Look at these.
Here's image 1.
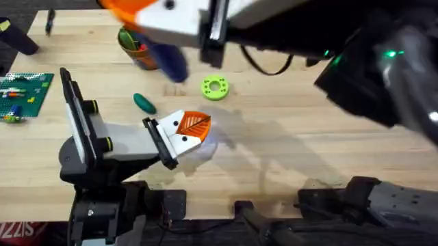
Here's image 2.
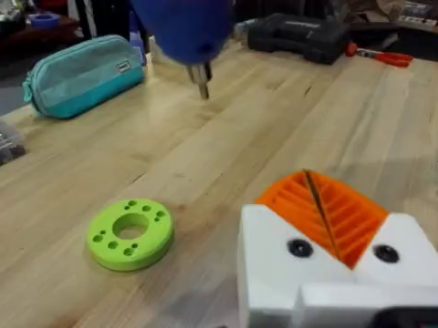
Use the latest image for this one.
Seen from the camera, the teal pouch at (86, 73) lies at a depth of 60 centimetres.
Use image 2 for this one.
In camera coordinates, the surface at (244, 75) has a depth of 74 centimetres.
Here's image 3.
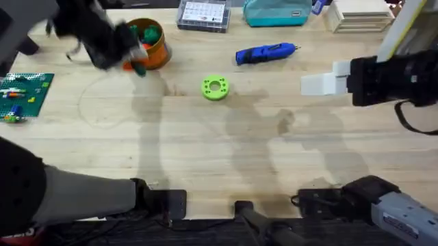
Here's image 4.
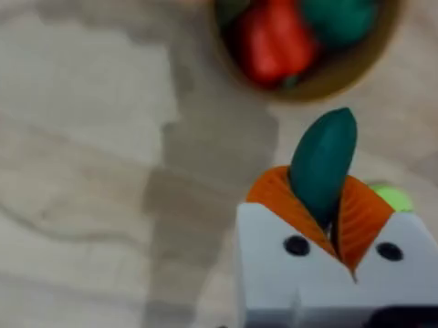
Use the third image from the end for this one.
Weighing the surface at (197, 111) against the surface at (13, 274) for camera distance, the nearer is the surface at (13, 274).
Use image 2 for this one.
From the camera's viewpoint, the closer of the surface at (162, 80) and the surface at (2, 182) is the surface at (2, 182).
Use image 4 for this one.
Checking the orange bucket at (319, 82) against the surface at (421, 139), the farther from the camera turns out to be the surface at (421, 139).
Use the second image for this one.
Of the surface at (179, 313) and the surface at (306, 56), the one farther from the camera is the surface at (306, 56).
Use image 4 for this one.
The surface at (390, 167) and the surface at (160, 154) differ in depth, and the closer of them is the surface at (160, 154).
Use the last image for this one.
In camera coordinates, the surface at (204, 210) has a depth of 35 centimetres.
